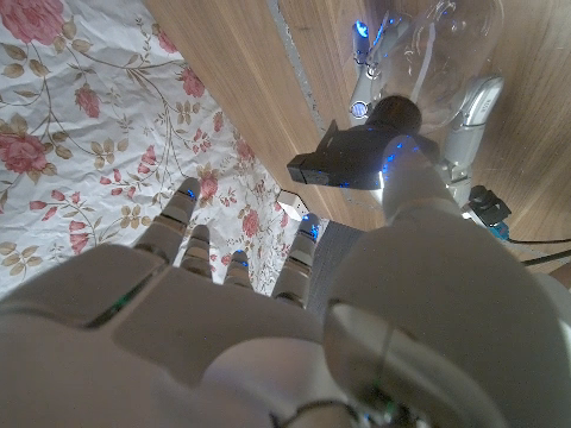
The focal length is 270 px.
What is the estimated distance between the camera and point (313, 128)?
1.805 ft

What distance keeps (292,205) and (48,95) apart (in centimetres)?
67.1

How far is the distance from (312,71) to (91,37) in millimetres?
349

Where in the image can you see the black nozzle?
(353, 152)

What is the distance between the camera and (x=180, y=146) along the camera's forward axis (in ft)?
1.829

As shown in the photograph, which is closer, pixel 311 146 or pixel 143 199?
pixel 143 199

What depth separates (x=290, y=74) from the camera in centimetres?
44.5

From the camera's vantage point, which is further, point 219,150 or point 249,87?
point 219,150

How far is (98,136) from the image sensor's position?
1.415 feet

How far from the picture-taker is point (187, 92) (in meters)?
0.555

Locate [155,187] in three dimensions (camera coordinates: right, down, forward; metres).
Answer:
(-0.268, -0.050, 0.530)

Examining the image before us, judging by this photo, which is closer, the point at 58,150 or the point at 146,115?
the point at 58,150

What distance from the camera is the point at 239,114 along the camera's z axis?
0.626 meters

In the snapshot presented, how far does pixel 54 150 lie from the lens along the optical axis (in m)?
0.389

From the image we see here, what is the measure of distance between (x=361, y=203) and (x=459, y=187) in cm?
51.1

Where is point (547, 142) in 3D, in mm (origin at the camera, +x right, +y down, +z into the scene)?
(325, -82, 358)

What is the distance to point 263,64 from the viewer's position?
1.486ft

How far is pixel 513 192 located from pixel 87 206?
27.98 inches
